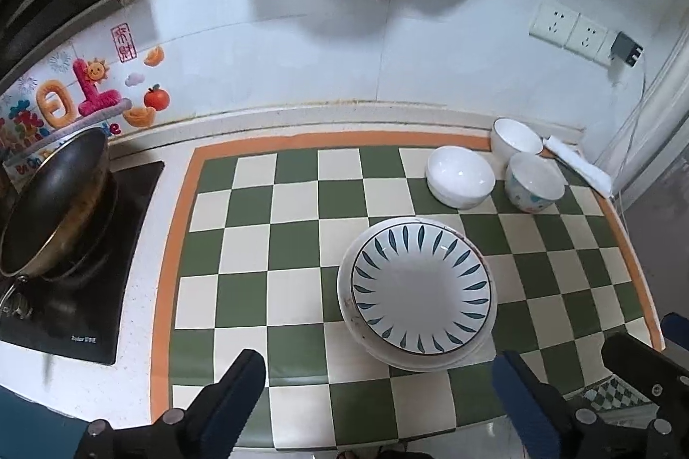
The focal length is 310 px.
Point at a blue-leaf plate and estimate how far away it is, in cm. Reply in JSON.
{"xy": [419, 290], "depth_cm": 40.7}
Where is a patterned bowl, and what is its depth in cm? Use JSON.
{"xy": [533, 181], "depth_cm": 48.2}
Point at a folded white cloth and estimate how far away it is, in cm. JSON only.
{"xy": [580, 165], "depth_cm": 58.5}
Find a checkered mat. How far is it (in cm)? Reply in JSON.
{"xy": [254, 251], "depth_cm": 42.6}
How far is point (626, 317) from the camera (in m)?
0.444
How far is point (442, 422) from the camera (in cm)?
34.8
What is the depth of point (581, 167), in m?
0.583
